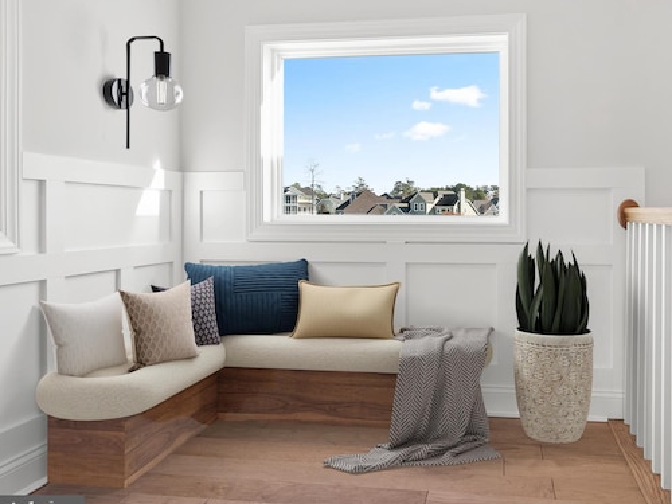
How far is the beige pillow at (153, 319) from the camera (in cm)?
229.7
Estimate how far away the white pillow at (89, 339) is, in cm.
211.3
